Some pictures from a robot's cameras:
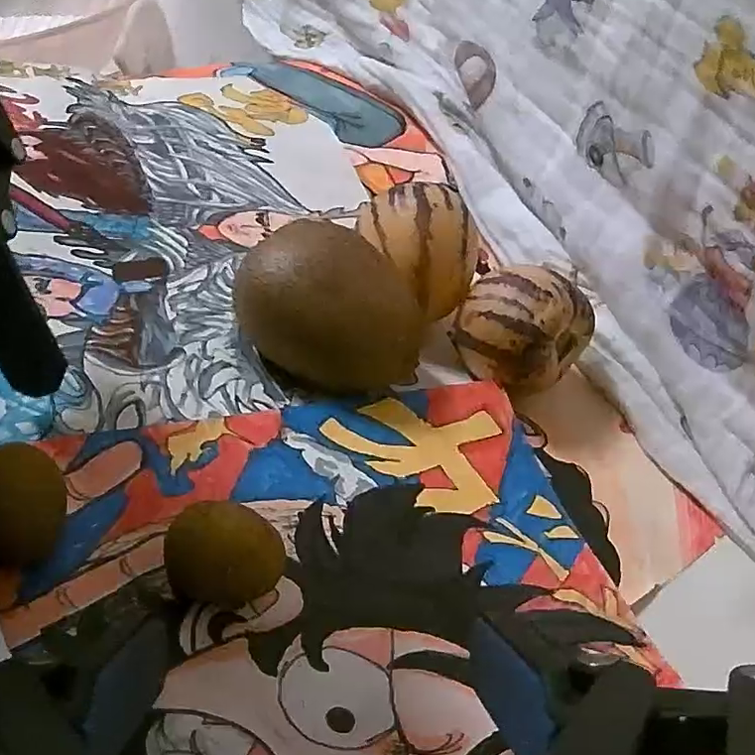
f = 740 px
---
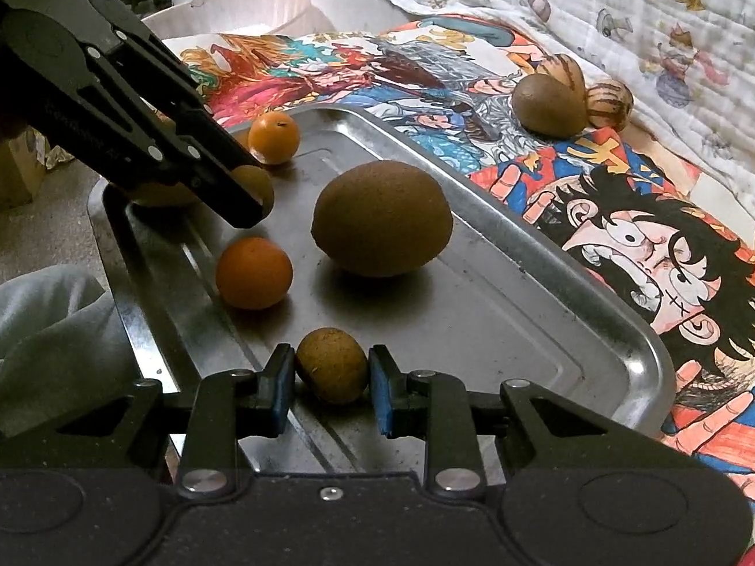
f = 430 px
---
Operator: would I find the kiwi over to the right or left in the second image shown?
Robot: right
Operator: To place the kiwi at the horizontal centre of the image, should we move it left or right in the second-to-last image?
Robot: right
